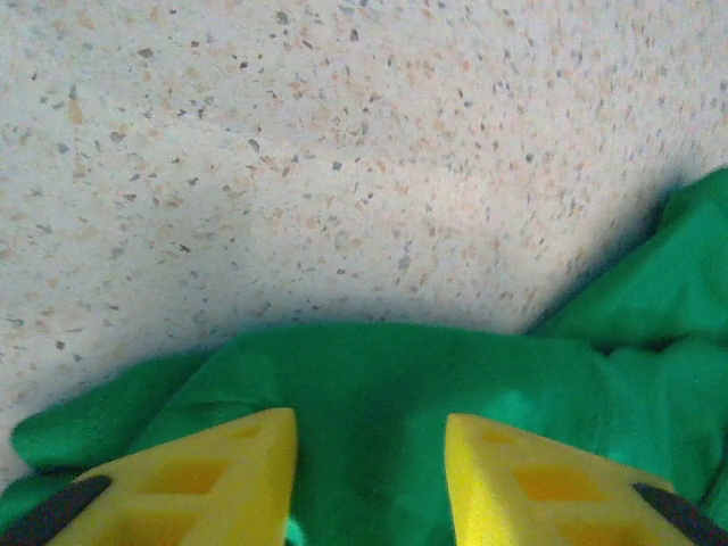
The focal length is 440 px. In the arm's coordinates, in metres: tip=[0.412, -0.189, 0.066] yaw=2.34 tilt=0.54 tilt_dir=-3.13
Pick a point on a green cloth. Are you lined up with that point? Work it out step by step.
Green cloth: at (620, 378)
Going straight down, the gripper lands at: (357, 421)
Gap right in the image ≈ 0.088 m
Gap up in the image ≈ -0.002 m
Image right, in the arm's axes = (cos(yaw), sin(yaw)) = (cos(2.34), sin(2.34)) = (-0.696, 0.718)
Image up, in the arm's axes = (-sin(yaw), cos(yaw)) = (-0.718, -0.696)
Move = gap right · image right + gap up · image up = 0.088 · (-0.696, 0.718) + (-0.002) · (-0.718, -0.696) = (-0.060, 0.065) m
Target = tip + move = (0.412, -0.189) + (-0.060, 0.065) = (0.352, -0.124) m
Distance to move = √((-0.060)² + 0.065²) = 0.088 m
Lined up (within 0.02 m)? 0.088 ≥ 0.02, so no
